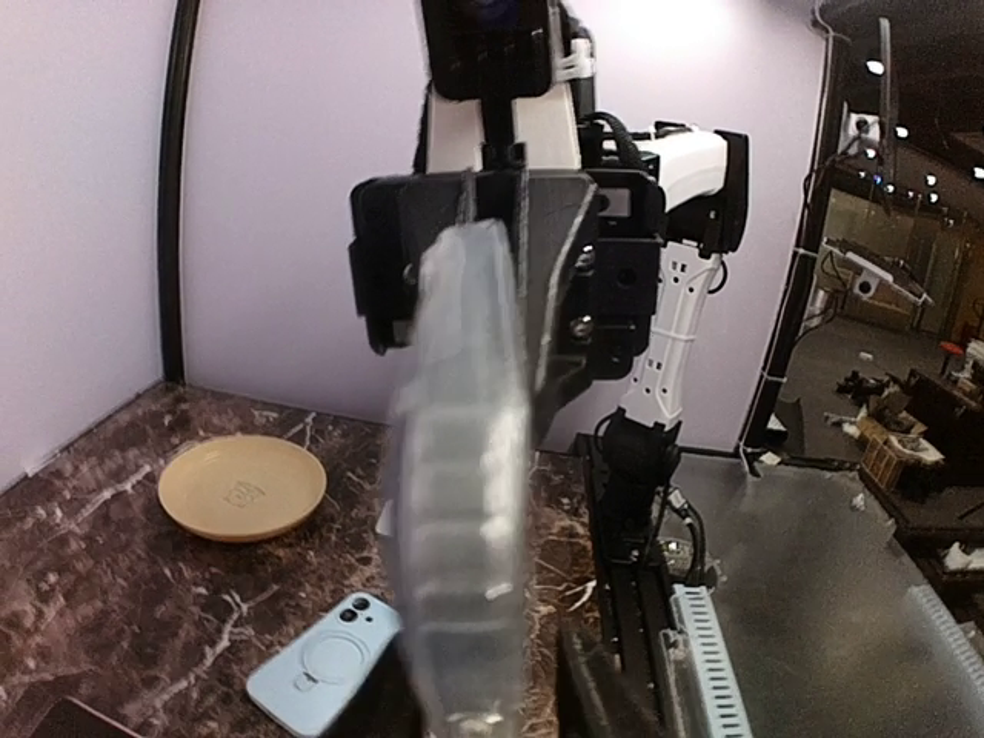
1. The light blue case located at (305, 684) is to the right of the end effector, true?
No.
2. how far till the fingertips are even with the light blue case
[metres] Just the number.
0.151
